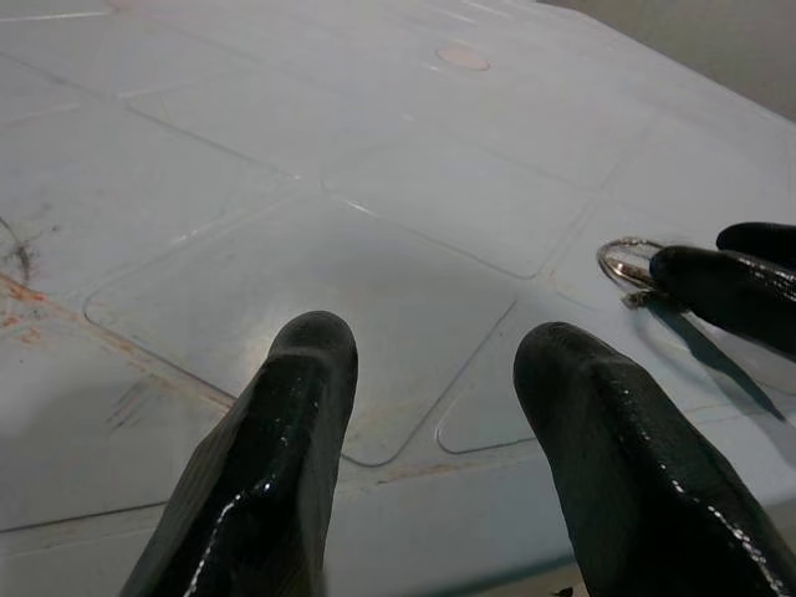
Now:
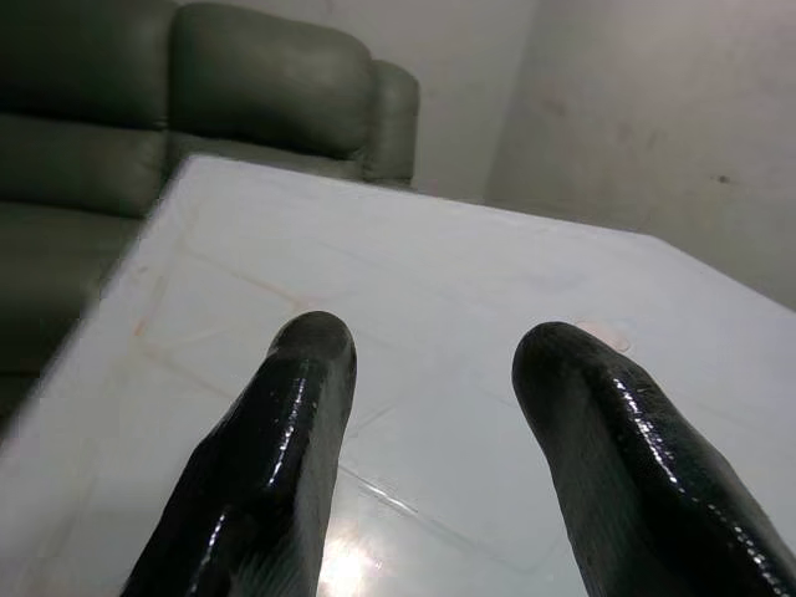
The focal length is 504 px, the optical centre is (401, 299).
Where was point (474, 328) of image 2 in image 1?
[329, 44]
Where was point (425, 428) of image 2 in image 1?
[239, 92]
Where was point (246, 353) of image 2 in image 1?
[52, 32]
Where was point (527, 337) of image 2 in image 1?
on the gripper
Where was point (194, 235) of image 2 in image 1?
out of view
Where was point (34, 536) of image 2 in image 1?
out of view
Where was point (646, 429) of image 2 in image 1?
on the gripper
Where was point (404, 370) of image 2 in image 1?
[235, 59]
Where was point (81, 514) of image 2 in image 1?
out of view
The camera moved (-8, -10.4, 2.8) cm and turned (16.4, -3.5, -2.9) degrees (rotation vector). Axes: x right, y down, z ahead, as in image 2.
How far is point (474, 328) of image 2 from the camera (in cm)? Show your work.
Same point in image 1: (329, 44)
Lens distortion: small
Corrected for the turn = (329, 44) rotated by (-16.4, 3.5, 2.9) degrees = (374, 205)
Parallax in y = 205 − 328 = -123 px
Pixels from centre = 205 − 299 = -94 px
Depth = (focal length × move down − pixels from centre × move ahead) ÷ parallax = (504 × (-10.4) − (-94) × 2.8) ÷ (-123) = (-5241.6 − (-263.2)) ÷ (-123) = -4978.4 ÷ (-123) = 40.5 cm
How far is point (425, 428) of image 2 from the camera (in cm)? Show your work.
Same point in image 1: (239, 92)
Lens distortion: small
Corrected for the turn = (239, 92) rotated by (-16.4, 3.5, 2.9) degrees = (289, 242)
Parallax in y = 242 − 428 = -186 px
Pixels from centre = 242 − 299 = -57 px
Depth = (focal length × move down − pixels from centre × move ahead) ÷ parallax = (504 × (-10.4) − (-57) × 2.8) ÷ (-186) = (-5241.6 − (-159.6)) ÷ (-186) = -5082 ÷ (-186) = 27.3 cm
